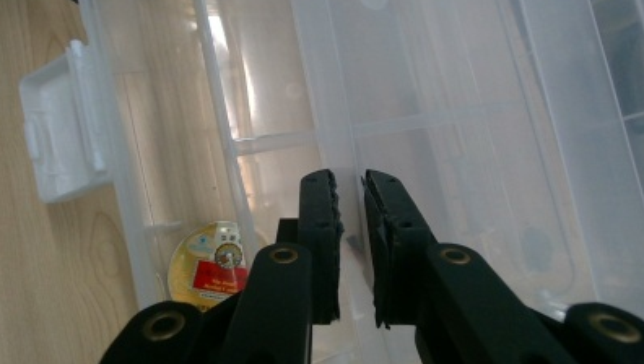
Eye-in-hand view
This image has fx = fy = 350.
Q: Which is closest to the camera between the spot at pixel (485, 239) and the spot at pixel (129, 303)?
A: The spot at pixel (485, 239).
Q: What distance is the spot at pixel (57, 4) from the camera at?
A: About 24.4 centimetres.
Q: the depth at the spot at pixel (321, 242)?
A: About 8.0 centimetres.
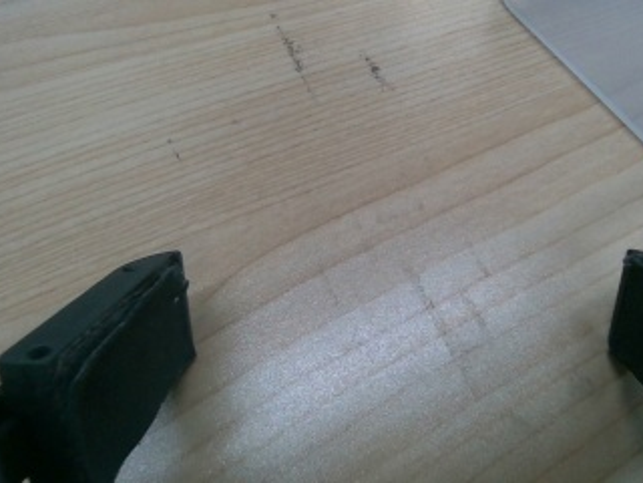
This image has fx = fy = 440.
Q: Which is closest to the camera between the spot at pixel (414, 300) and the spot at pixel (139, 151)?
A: The spot at pixel (414, 300).
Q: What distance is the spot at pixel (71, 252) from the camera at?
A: About 11.2 centimetres.
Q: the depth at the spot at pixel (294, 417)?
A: About 9.1 centimetres.
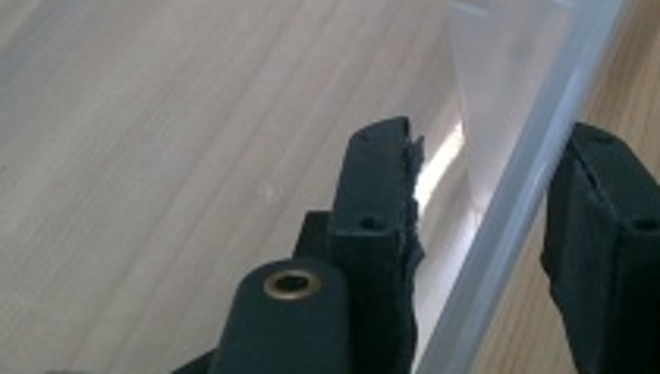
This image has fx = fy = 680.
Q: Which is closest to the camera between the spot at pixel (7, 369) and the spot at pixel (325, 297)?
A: The spot at pixel (325, 297).
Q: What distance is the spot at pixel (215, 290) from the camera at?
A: About 18.8 centimetres.
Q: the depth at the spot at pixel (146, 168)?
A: About 20.5 centimetres.
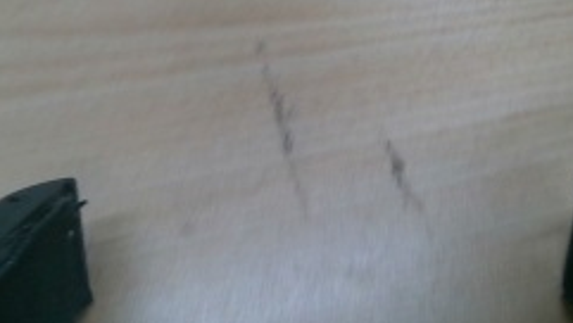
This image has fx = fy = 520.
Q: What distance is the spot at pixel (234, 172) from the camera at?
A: About 10.6 centimetres.
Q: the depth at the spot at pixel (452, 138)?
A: About 11.0 centimetres.
